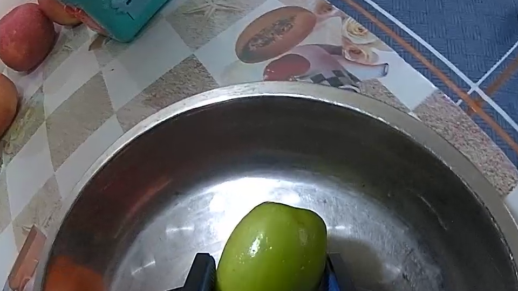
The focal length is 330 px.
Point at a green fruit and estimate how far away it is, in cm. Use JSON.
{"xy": [273, 258], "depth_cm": 9.9}
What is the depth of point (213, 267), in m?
0.114
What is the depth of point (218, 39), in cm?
19.7
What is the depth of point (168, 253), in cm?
15.8
